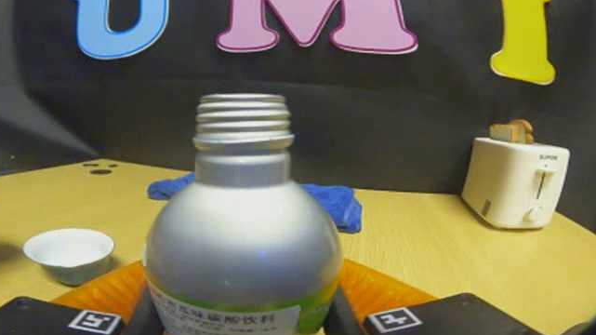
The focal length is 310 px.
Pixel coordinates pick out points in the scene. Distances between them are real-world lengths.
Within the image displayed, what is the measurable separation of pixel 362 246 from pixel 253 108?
334 millimetres

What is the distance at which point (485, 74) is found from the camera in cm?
47.9

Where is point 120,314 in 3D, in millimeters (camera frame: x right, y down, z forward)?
(-56, 59, 75)

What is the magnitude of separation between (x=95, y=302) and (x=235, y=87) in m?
0.543

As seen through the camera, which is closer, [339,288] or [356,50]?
[339,288]

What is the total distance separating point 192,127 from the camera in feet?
1.998

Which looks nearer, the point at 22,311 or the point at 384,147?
the point at 22,311

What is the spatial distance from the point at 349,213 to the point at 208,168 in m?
0.359

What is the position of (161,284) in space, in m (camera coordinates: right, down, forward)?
(-0.040, 0.042, 0.078)

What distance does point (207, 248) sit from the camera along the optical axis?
0.075 meters

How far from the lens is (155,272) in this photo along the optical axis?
7.9cm

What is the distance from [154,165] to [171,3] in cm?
44.2

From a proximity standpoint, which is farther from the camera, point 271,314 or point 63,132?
point 63,132

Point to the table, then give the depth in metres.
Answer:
(463, 270), 0.293 metres

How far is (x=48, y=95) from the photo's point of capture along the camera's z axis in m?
0.603

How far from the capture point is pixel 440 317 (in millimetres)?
76

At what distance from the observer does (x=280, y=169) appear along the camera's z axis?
0.090 metres

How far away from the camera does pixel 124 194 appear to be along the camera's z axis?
0.487m
